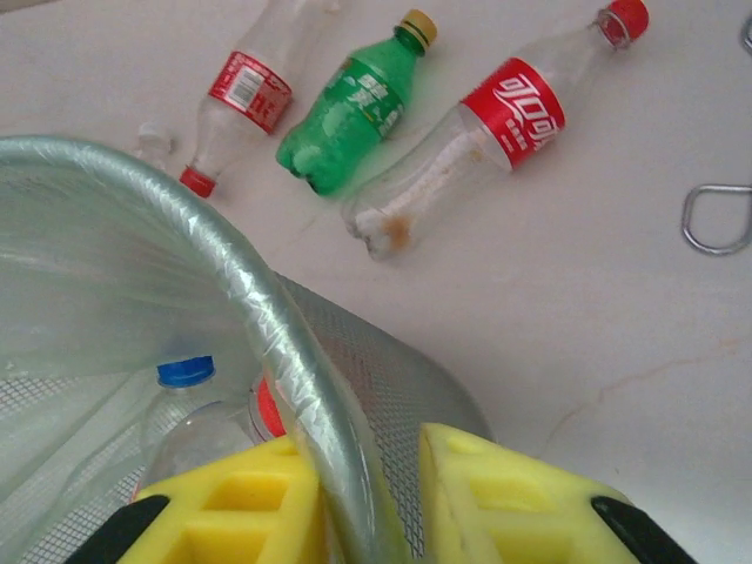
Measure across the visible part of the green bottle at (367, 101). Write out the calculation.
Real span: about 6.0 cm
Endpoints: (334, 75), (396, 124)
Span in pixels = sqrt((396 - 334)^2 + (124 - 75)^2) = 79 px
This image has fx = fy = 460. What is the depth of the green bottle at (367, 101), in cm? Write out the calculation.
Distance = focal length * real span / span in pixels = 460 * 6.0 / 79 = 34.9 cm
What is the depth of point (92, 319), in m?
0.22
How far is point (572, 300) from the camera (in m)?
0.32
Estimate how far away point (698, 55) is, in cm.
31.8
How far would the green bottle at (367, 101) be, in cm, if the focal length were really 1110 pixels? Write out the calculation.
Distance = focal length * real span / span in pixels = 1110 * 6.0 / 79 = 84.3 cm
